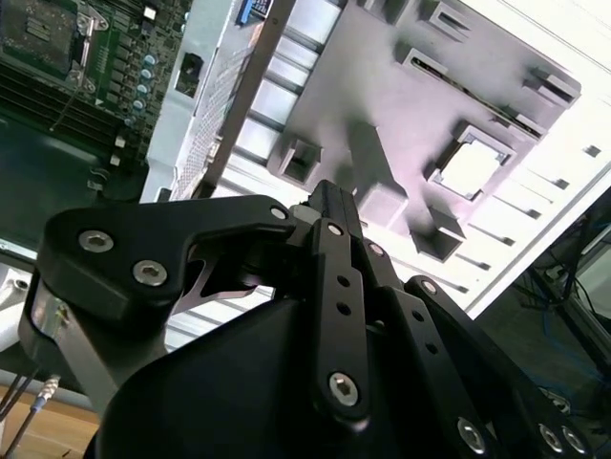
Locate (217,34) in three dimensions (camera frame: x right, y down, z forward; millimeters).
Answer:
(-40, -87, 171)

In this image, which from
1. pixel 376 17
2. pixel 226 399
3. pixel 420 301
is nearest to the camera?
pixel 226 399

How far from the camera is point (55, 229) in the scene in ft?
0.24

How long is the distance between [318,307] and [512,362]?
0.06m

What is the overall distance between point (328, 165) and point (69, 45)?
24.7 cm

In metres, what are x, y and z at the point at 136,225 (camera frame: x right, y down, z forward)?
(-0.038, 0.000, 0.085)

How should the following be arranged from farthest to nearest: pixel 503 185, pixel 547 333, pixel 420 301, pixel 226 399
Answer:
1. pixel 547 333
2. pixel 503 185
3. pixel 420 301
4. pixel 226 399

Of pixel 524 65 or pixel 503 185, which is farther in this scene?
pixel 503 185

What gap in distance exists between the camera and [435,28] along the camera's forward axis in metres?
0.31

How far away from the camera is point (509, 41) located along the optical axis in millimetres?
313

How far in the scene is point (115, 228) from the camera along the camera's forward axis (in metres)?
0.08

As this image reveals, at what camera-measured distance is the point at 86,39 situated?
1.003ft

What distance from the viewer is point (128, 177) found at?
0.36m

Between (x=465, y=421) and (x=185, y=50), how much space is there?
0.590 ft

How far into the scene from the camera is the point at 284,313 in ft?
0.28

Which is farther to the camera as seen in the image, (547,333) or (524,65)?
(547,333)

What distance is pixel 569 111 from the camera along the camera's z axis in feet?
1.13

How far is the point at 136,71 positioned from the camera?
323 millimetres

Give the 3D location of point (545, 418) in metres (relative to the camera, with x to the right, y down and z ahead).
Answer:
(0.055, 0.043, 0.084)

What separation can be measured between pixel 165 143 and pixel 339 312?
0.503 feet

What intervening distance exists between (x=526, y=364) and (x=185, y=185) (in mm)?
1949

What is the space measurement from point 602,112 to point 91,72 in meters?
0.46

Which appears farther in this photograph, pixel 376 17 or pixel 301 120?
pixel 301 120
